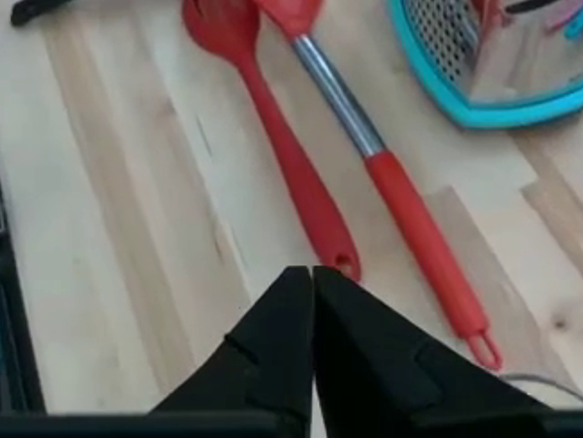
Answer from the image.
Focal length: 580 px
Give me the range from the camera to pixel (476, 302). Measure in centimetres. Roughly 30.6 centimetres
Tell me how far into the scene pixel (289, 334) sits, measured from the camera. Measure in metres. Roughly 0.077 metres
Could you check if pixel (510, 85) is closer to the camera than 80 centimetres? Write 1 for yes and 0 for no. 1
